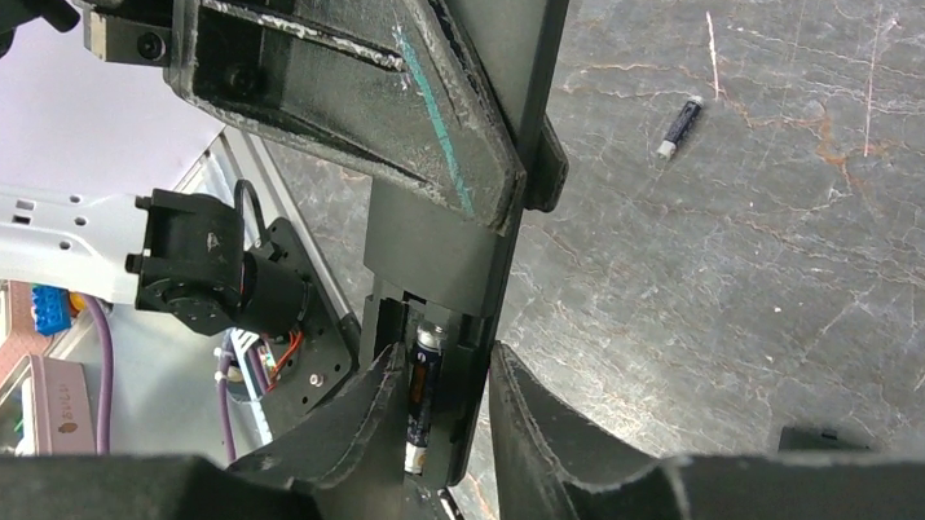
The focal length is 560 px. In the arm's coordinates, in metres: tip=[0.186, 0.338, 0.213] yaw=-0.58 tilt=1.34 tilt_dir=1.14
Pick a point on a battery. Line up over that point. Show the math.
Battery: pixel (427, 349)
Where the gripper would land: (448, 354)
Offset right in the picture ≈ 0.002 m
Offset up in the picture ≈ -0.003 m
Picture right, in the arm's axes = (cos(yaw), sin(yaw)) = (cos(-0.58), sin(-0.58)) = (0.836, -0.548)
Picture up, in the arm's axes = (-sin(yaw), cos(yaw)) = (0.548, 0.836)
Move = offset right × picture right + offset up × picture up = 0.002 × (0.836, -0.548) + (-0.003) × (0.548, 0.836) = (0.000, -0.004) m
Goal = tip + move = (0.186, 0.338) + (0.000, -0.004) = (0.186, 0.334) m
Length of the move = √(0.000² + (-0.004)²) = 0.004 m
Lined up already (within 0.02 m)? 0.004 < 0.02, so yes
